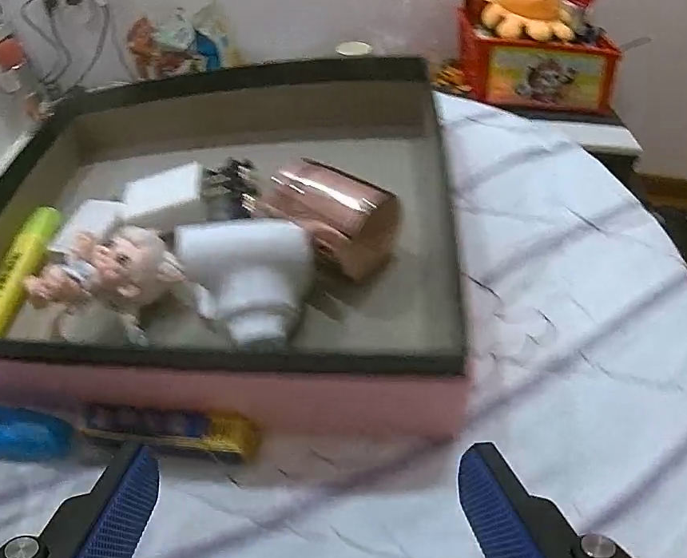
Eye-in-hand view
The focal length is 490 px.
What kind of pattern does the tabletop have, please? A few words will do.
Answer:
White marble-like with grey veins
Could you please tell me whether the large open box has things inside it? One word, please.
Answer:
Yes
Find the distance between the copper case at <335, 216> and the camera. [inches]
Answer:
About 8.7in.
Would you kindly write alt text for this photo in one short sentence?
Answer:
A robot gripper faces an open pink box of small items on a round table.
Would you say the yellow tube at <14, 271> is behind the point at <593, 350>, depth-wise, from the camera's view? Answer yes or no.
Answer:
yes
